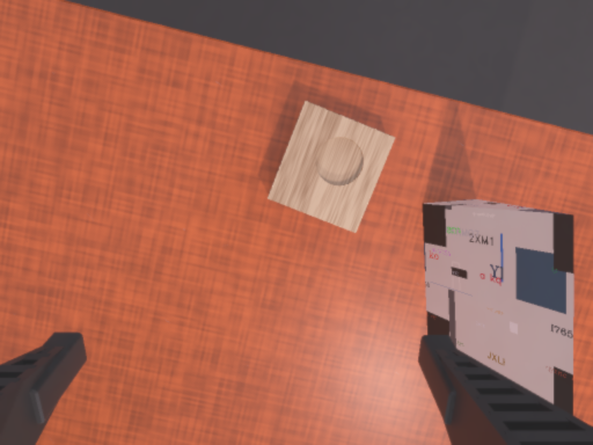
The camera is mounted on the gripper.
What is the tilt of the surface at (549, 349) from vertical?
21°
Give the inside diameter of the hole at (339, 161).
4.1 cm
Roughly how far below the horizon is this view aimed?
83°
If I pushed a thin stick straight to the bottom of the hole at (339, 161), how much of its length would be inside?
0.5 cm
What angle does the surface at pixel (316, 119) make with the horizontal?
0°
